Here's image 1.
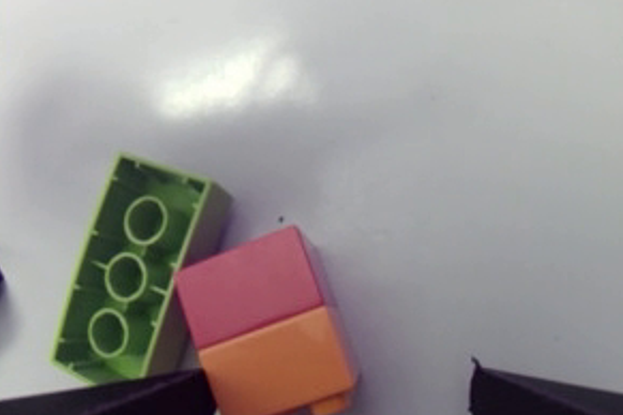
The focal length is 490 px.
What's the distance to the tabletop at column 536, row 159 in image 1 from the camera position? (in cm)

13.4cm

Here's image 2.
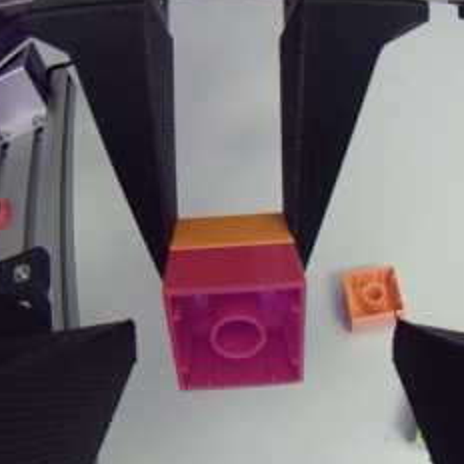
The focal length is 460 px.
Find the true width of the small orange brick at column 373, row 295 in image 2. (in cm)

3.3cm

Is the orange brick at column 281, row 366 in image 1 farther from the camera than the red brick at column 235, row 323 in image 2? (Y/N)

N

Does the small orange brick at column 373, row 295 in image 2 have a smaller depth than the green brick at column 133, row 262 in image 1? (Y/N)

N

